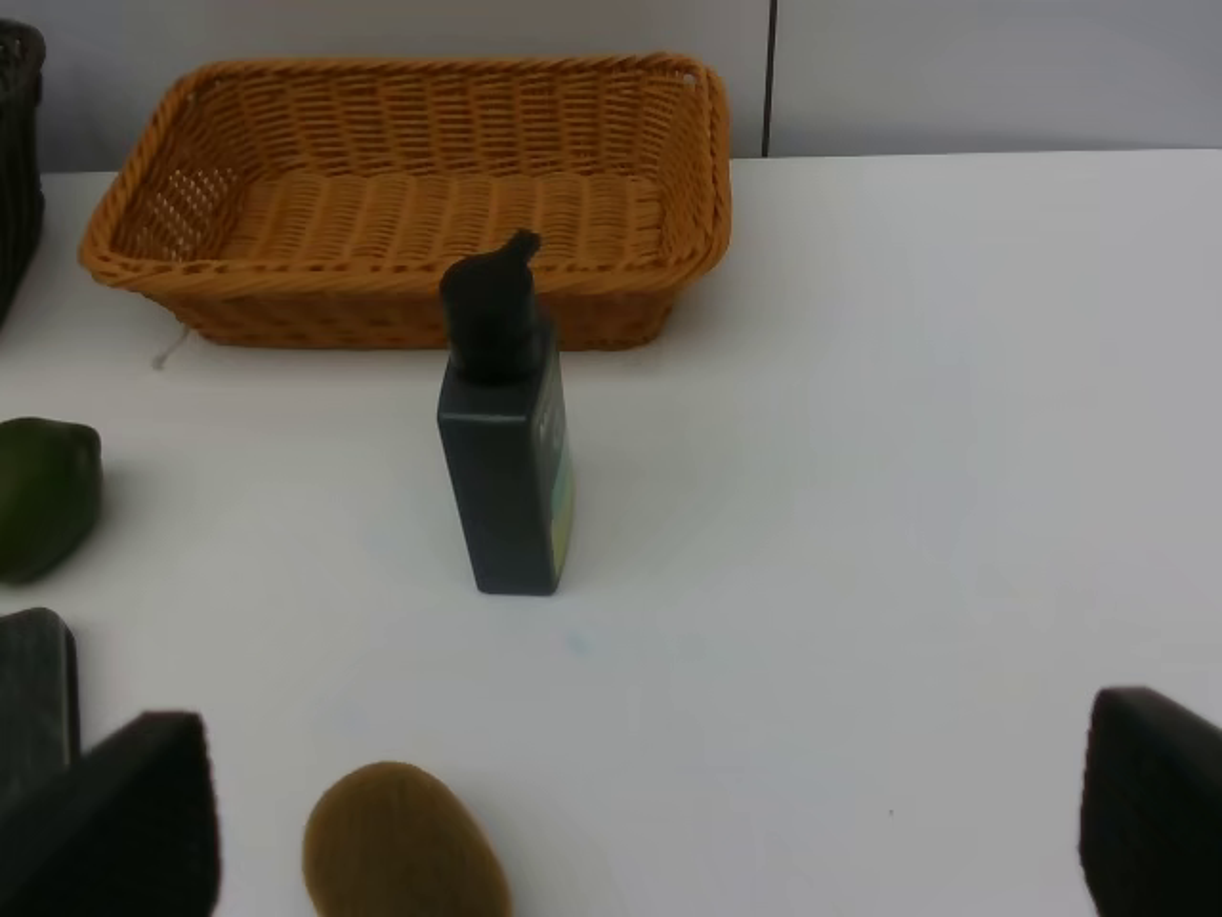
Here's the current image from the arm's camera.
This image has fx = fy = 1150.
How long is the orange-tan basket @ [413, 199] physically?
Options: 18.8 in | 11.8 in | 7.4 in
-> 11.8 in
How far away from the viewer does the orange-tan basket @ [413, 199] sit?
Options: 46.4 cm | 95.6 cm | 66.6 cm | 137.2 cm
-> 66.6 cm
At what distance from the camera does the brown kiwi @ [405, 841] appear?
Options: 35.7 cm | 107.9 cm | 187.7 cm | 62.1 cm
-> 35.7 cm
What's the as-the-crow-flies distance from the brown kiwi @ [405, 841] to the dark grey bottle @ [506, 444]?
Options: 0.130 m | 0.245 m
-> 0.130 m
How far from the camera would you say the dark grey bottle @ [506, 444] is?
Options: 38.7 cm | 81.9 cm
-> 38.7 cm
